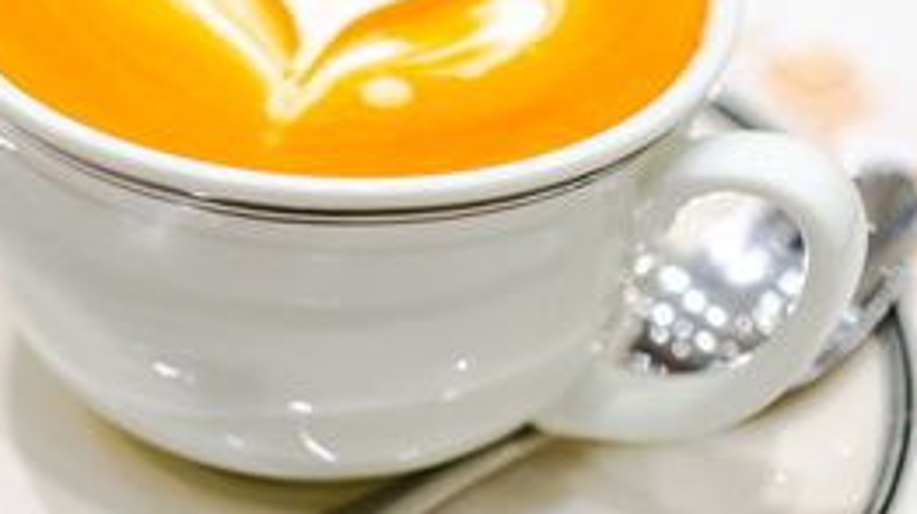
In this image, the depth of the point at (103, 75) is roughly fourteen inches.
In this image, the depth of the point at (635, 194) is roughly fourteen inches.
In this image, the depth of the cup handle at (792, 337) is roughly fourteen inches.
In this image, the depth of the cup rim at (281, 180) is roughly thirteen inches.
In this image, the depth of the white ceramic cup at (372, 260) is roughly thirteen inches.
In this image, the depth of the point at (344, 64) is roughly fourteen inches.
